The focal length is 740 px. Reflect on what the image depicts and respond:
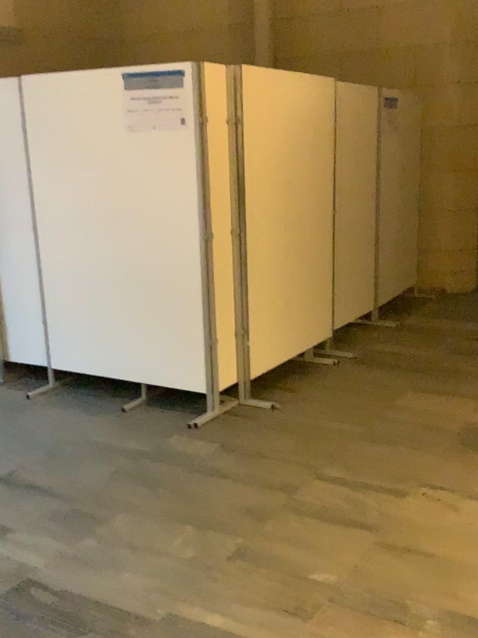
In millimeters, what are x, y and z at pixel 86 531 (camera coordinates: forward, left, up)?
(3010, 621, -865)

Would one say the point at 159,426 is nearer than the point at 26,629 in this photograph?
No

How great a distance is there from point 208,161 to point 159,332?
103 centimetres

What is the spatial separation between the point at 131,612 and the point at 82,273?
2500 mm

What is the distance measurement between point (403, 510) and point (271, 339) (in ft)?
5.94

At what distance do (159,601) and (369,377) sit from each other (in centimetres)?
260

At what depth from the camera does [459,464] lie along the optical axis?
11.5 feet

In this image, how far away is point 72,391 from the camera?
4.69 m

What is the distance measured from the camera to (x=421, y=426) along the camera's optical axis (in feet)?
13.1

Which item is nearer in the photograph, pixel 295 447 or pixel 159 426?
pixel 295 447

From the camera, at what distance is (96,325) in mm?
4587

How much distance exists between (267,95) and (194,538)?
104 inches

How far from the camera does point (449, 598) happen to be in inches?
97.3

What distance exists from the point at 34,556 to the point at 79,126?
8.18 ft

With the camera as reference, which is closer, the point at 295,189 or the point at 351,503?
the point at 351,503

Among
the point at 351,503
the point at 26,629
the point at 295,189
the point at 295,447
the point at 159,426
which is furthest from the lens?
the point at 295,189

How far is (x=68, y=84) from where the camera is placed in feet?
14.0

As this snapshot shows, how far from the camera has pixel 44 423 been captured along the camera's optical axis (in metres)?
4.22

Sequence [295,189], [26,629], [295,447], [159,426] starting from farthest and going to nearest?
[295,189] → [159,426] → [295,447] → [26,629]

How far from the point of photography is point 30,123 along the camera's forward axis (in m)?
4.49

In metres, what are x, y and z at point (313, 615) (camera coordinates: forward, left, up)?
(2.40, -0.24, -0.97)

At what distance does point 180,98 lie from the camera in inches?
155

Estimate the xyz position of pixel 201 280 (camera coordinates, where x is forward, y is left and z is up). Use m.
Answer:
(4.10, 0.21, 0.21)
